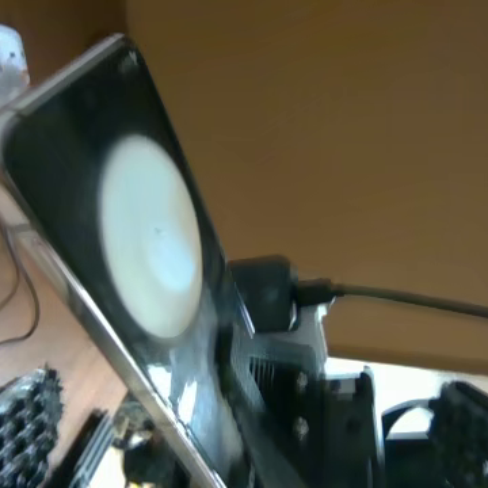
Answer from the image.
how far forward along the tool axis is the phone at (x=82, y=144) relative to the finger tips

approx. 1.7 centimetres

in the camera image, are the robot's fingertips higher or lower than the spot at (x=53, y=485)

higher

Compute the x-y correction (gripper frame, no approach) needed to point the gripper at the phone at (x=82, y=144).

3.4 centimetres to the left, 5.2 centimetres up

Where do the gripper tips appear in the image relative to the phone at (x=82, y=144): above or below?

below

